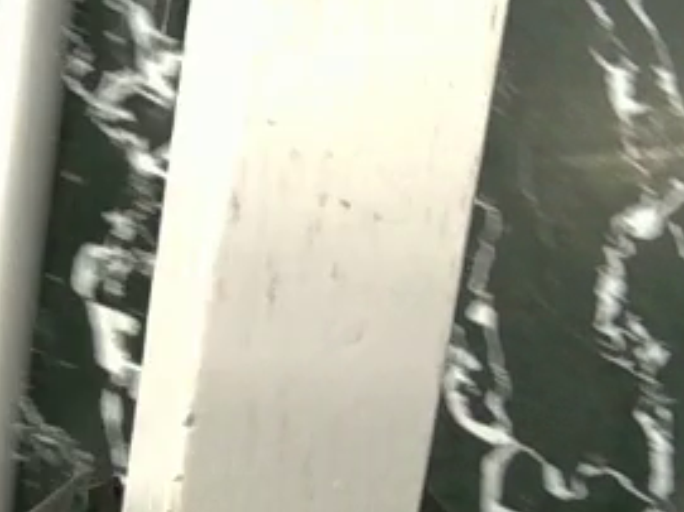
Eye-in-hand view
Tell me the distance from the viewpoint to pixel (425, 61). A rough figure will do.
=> About 11 centimetres from the camera.
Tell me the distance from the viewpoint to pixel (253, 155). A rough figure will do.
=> About 11 centimetres from the camera.
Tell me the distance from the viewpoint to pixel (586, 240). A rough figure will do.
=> About 34 centimetres from the camera.
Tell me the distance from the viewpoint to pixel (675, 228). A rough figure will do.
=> About 33 centimetres from the camera.
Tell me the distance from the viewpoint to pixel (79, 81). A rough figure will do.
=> About 41 centimetres from the camera.
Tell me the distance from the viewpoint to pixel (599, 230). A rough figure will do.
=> About 34 centimetres from the camera.
